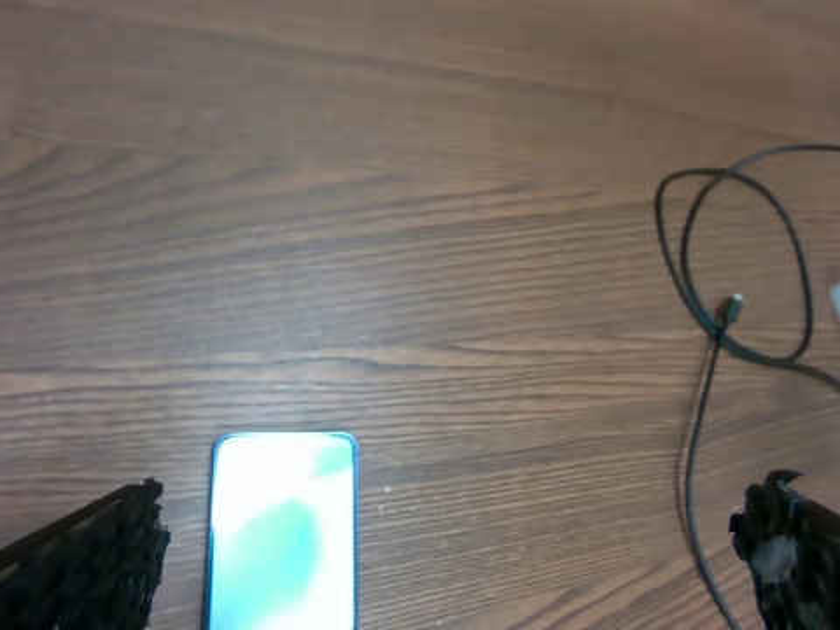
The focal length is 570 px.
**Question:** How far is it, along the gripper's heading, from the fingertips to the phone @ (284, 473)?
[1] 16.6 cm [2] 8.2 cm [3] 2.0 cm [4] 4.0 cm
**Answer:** [1]

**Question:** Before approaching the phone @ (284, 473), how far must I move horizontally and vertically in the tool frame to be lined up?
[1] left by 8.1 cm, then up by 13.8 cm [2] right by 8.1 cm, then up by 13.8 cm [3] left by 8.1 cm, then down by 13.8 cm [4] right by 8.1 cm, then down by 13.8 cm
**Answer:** [3]

